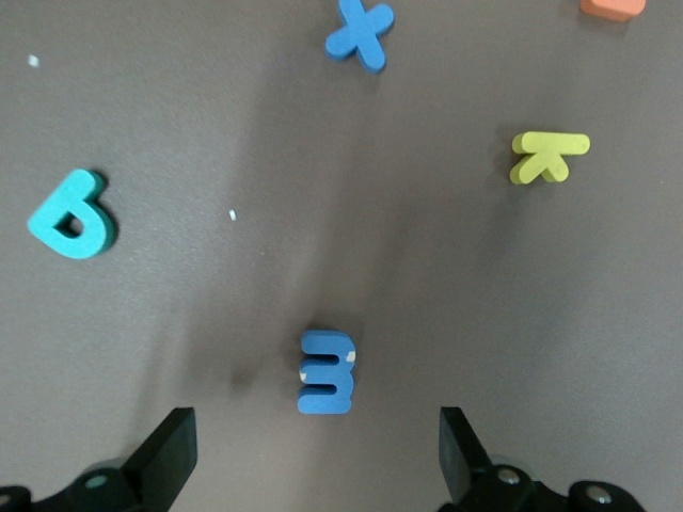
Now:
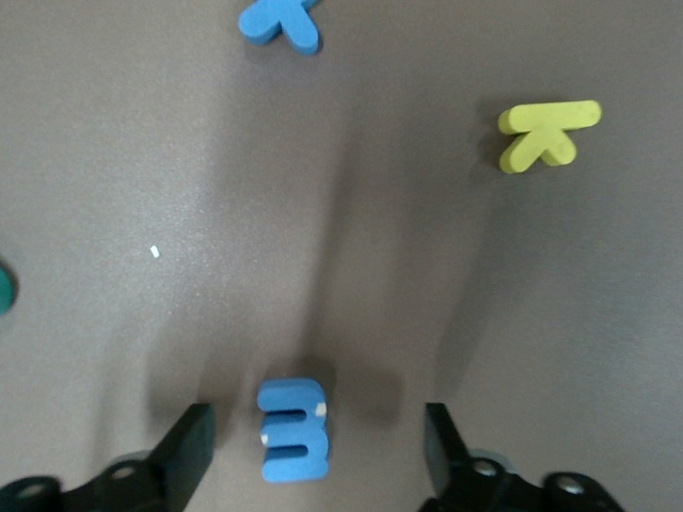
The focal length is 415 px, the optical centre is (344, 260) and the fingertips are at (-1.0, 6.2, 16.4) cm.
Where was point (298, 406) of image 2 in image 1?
[333, 352]
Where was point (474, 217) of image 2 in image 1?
[485, 215]
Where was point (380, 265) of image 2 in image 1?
[409, 246]
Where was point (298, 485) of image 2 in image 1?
[326, 418]
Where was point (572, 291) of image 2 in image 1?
[554, 283]
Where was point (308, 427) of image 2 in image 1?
[339, 370]
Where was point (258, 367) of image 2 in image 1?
[303, 318]
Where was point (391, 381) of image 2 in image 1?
[408, 340]
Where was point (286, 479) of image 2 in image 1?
[317, 412]
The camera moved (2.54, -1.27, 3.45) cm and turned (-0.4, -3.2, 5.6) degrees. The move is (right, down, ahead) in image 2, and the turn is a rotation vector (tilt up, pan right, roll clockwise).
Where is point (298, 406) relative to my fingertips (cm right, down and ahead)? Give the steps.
In image 1: (333, 352)
Lens distortion: small
Without the rotation = (333, 352) rotated by (0.4, 3.2, -5.6) degrees = (365, 349)
Parallax in x = 365 - 298 = 67 px
Pixels from centre = 365 - 344 = 21 px
Depth = (focal length * move right - pixels from centre * move ahead) / parallax = (415 * 2.54 - 21 * 3.45) / 67 = (1054.1 - 72.45) / 67 = 981.65 / 67 = 14.7 cm
Right of the camera = (x - centre x) * depth / focal length = (298 - 344) * 14.7 / 415 = -1.6 cm
Down from the camera = (y - centre y) * depth / focal length = (406 - 260) * 14.7 / 415 = 5.2 cm
From the fingertips = (right, down, depth) - fingertips = (-1.6, 5.2, 14.7) - (-1.0, 6.2, 16.4) = (-0.6, -1.0, -1.7) cm
If I closed now, would that point be between the fingertips? maybe
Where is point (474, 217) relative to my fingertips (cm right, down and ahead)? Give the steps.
In image 1: (485, 215)
Lens distortion: small
Without the rotation = (485, 215) rotated by (0.4, 3.2, -5.6) degrees = (506, 196)
Parallax in x = 506 - 474 = 32 px
Pixels from centre = 506 - 344 = 162 px
Depth = (focal length * move right - pixels from centre * move ahead) / parallax = (415 * 2.54 - 162 * 3.45) / 32 = (1054.1 - 558.9) / 32 = 495.2 / 32 = 15.5 cm
Right of the camera = (x - centre x) * depth / focal length = (474 - 344) * 15.5 / 415 = 4.9 cm
Down from the camera = (y - centre y) * depth / focal length = (217 - 260) * 15.5 / 415 = -1.6 cm
From the fingertips = (right, down, depth) - fingertips = (4.9, -1.6, 15.5) - (-1.0, 6.2, 16.4) = (5.9, -7.8, -0.9) cm
If I closed now, would that point be between the fingertips? no
